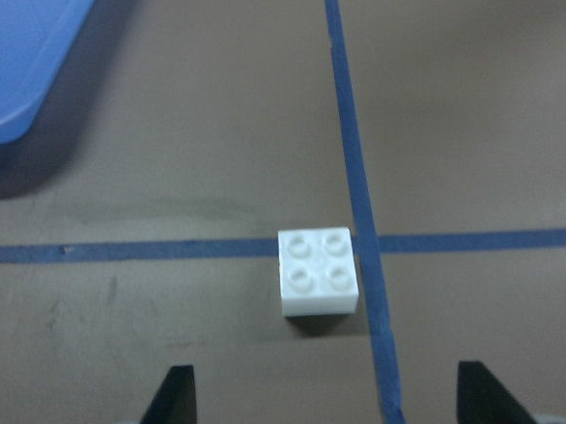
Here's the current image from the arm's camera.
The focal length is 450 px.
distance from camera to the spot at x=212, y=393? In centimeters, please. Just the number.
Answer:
18.0
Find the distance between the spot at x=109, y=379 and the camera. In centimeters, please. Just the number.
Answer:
18.5
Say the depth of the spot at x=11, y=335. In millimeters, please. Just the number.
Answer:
196
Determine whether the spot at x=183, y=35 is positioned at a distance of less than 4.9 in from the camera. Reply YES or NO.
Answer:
NO
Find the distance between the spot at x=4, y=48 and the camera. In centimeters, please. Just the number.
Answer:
30.8
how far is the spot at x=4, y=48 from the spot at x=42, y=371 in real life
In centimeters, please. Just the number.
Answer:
23.2
